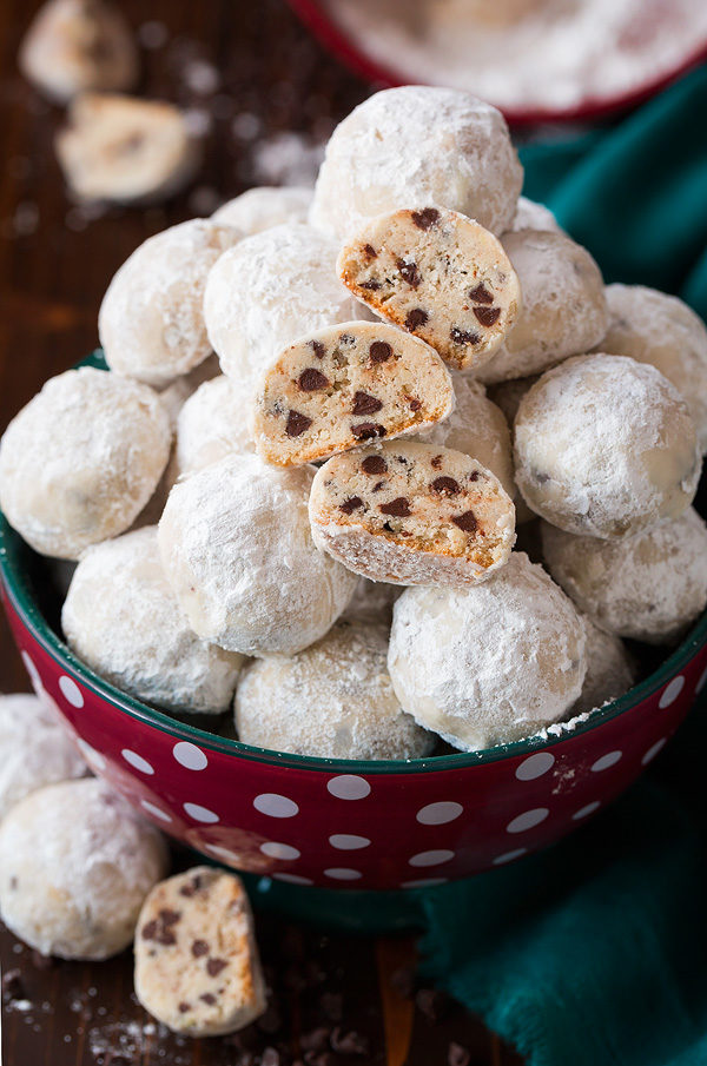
> I'd like the real length of the snowball cookie at <418, 160>, please. Tell me briefly.
3.7 cm or so.
